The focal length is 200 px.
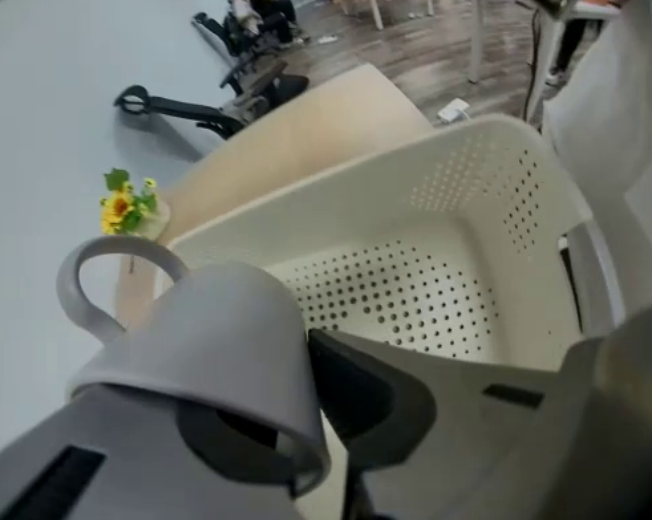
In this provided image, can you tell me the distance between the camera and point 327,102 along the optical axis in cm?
31.8

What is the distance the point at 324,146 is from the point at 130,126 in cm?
106.0

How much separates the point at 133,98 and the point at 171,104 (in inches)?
8.60

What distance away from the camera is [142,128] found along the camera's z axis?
2.046 ft

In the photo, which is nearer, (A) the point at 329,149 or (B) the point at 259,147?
(A) the point at 329,149

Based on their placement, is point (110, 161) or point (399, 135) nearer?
point (399, 135)

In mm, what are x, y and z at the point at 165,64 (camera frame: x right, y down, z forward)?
(-1079, -1356, 716)

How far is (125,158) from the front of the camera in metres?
0.546

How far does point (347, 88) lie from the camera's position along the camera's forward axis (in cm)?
31.4

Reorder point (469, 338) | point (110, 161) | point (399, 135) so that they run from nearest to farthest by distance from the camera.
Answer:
point (469, 338) → point (399, 135) → point (110, 161)

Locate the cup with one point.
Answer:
[214, 346]

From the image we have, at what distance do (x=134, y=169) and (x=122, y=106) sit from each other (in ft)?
1.181

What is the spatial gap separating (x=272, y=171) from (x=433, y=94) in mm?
1403

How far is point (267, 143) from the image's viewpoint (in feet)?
1.151

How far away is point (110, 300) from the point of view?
0.434m

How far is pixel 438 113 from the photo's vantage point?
954 millimetres

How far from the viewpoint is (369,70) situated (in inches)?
12.28

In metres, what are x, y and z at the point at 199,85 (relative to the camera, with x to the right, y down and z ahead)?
(-0.995, -1.425, 1.063)
